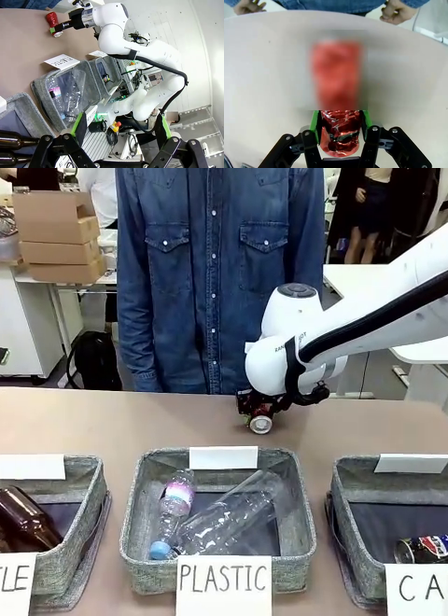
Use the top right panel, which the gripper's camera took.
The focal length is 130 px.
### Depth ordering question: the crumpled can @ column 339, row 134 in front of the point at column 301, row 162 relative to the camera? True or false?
true

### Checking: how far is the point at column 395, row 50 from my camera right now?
about 144 mm

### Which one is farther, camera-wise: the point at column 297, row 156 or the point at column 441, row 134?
the point at column 441, row 134

